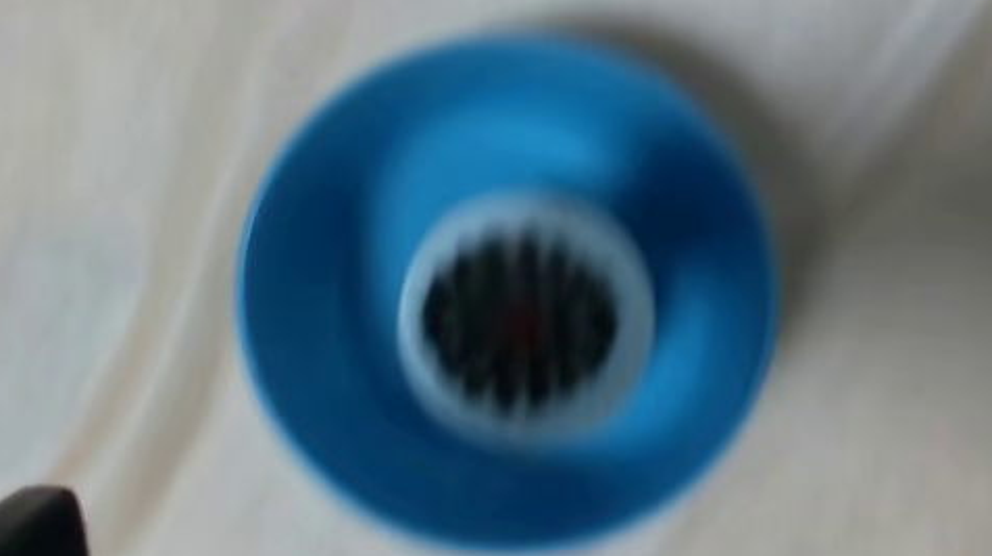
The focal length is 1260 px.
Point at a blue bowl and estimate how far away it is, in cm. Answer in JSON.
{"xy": [457, 123], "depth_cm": 30.0}
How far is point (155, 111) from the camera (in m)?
0.311
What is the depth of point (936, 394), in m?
0.312
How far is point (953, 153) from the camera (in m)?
0.313
